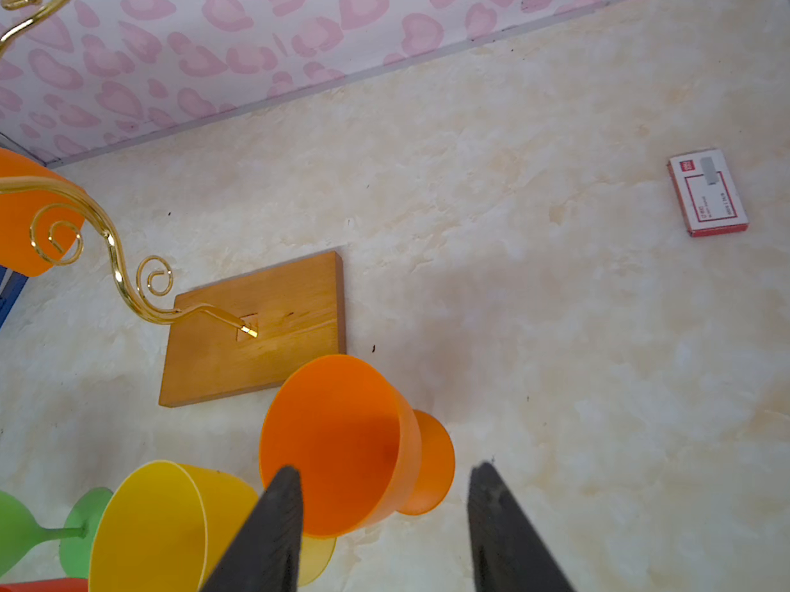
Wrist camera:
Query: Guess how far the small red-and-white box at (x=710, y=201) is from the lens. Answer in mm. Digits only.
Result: 359
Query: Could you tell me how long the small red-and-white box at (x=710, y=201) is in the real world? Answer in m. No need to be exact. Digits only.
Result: 0.07
